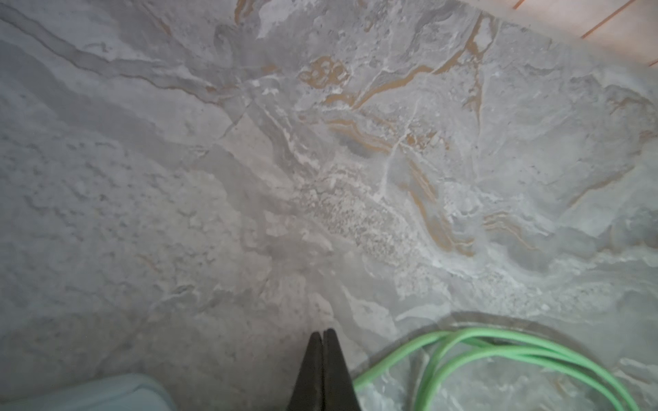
* **the point at (x=490, y=335) distance from viewpoint:** 0.111 meters.
* **the point at (x=581, y=90) depth beyond the point at (x=307, y=304):** 0.054 meters.
* **the point at (x=380, y=105) z-depth:** 0.117 meters.
* **the point at (x=298, y=386) distance to camera:** 0.065 meters.
* **the point at (x=353, y=113) distance from lens:** 0.113 meters.
* **camera depth of the point at (x=201, y=60):** 0.101 meters.
